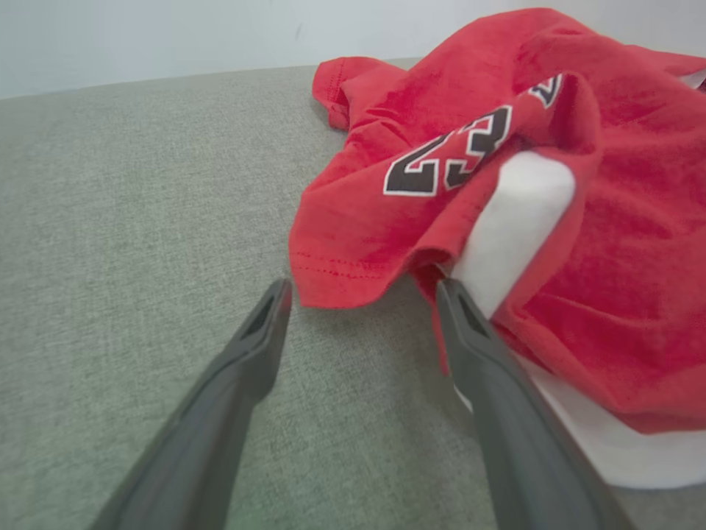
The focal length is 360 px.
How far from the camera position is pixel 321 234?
5.03 inches

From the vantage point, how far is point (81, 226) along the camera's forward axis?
0.156 meters

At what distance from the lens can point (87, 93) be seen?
0.875 ft

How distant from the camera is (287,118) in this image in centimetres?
24.7

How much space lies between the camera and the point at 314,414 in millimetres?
115

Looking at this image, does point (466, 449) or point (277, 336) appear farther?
point (466, 449)

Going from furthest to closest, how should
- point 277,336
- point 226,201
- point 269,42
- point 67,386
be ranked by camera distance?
point 269,42, point 226,201, point 67,386, point 277,336

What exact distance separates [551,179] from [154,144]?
20.9 centimetres

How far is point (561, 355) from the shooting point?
0.334 feet

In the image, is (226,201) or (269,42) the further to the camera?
(269,42)

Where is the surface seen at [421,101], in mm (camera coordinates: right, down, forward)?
(38, -91, 200)

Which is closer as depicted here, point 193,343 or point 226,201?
point 193,343

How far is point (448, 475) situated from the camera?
0.107 metres

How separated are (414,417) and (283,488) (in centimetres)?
4.7

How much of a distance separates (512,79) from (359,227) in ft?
0.499

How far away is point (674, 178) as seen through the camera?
135 mm

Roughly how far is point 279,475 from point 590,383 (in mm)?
97

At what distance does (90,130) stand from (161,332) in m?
0.169

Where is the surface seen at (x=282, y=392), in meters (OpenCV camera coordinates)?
(-0.024, 0.043, 0.118)

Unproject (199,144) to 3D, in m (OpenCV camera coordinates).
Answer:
(-0.089, -0.071, 0.211)

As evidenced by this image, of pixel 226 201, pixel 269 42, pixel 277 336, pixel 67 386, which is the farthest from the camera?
pixel 269 42

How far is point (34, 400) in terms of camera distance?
4.20 inches

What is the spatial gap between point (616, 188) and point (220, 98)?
26.0 cm
